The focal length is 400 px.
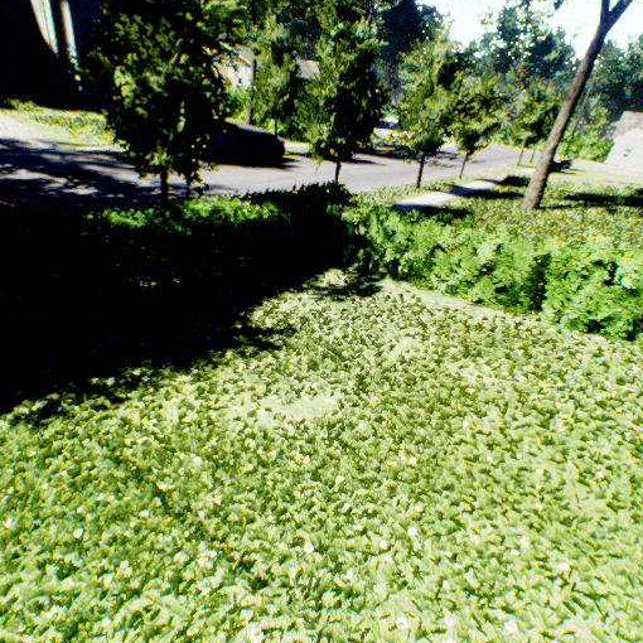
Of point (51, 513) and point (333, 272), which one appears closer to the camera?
point (51, 513)

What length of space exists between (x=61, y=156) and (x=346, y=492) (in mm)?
20561

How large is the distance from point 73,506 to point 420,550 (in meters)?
3.19

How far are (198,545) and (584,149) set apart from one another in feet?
249

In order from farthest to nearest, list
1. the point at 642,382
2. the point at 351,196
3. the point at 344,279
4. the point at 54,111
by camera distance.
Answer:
the point at 54,111 → the point at 351,196 → the point at 344,279 → the point at 642,382

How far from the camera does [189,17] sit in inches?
308

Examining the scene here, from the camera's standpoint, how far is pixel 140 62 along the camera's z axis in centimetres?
861

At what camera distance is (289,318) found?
24.9ft

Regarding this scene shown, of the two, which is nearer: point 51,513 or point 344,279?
point 51,513

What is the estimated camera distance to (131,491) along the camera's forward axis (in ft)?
13.4

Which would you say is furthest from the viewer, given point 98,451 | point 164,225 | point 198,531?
point 164,225

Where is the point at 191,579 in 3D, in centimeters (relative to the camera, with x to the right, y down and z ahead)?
(-102, 203, 327)

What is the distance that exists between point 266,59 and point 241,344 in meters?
24.5

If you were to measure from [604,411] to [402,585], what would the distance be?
3752mm

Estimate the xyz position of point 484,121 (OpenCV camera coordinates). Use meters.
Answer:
(10.18, -12.40, 24.30)

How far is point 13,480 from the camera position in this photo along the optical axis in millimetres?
4203

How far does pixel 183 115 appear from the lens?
8824 millimetres

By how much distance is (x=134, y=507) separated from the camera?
3852mm

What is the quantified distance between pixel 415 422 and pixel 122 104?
870 cm

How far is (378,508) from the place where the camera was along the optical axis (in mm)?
3817

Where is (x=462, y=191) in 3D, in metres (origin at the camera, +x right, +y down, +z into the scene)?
(8.37, -7.73, 23.31)

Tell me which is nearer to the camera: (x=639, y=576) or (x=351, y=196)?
(x=639, y=576)

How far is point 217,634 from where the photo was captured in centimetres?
293
